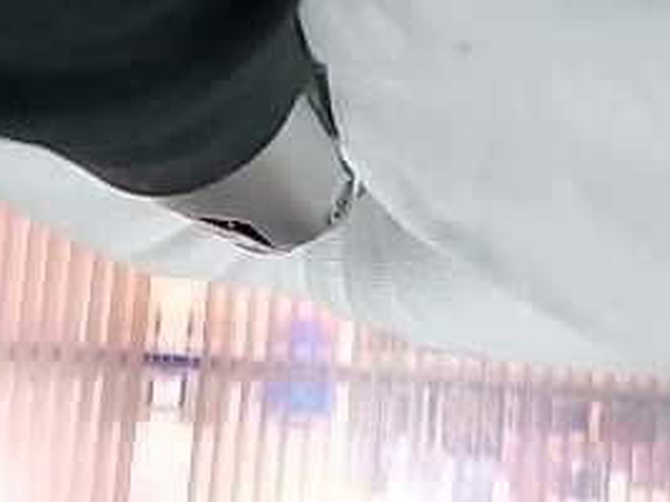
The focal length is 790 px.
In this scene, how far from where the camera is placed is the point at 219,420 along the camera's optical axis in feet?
5.328

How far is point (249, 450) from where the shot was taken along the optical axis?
1.627 meters

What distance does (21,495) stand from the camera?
5.299 feet

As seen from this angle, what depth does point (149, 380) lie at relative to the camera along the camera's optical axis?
1618mm

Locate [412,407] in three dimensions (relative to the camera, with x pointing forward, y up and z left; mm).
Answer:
(1628, -320, -162)

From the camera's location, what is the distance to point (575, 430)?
1.638 meters

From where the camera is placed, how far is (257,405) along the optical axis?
63.92 inches

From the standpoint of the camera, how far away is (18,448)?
5.285 feet

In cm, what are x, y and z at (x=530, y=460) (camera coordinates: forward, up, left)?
(163.6, -43.1, -40.6)

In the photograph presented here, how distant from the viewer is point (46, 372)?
1609mm

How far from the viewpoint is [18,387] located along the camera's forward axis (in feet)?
5.276
